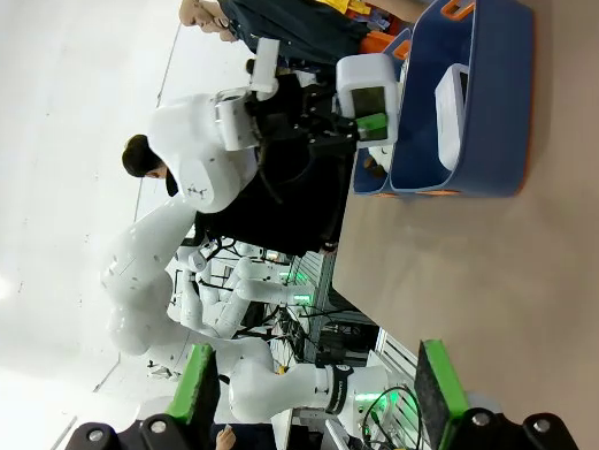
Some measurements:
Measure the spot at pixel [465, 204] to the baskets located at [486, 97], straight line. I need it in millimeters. about 187 millimeters
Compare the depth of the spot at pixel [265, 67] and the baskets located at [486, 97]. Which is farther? the spot at pixel [265, 67]
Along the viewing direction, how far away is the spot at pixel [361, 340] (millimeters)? about 2471 millimeters
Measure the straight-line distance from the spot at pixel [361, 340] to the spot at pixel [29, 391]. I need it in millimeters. about 3445 millimeters
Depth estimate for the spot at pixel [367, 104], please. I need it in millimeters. about 491 millimeters
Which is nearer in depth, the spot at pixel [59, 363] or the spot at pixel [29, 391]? the spot at pixel [29, 391]
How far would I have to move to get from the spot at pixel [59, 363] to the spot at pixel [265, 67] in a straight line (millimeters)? about 4958 millimeters
